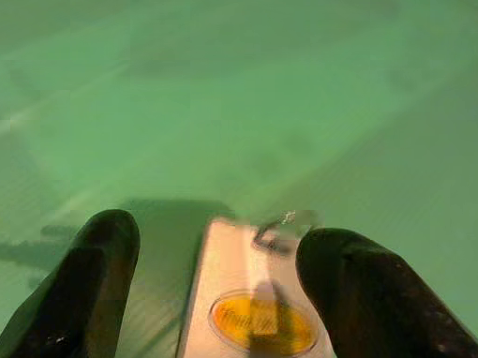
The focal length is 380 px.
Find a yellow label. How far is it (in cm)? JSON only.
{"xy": [268, 327], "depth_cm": 11.4}
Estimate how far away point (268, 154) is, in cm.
17.5
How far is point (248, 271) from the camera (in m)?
0.12
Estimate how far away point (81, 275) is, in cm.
6.8
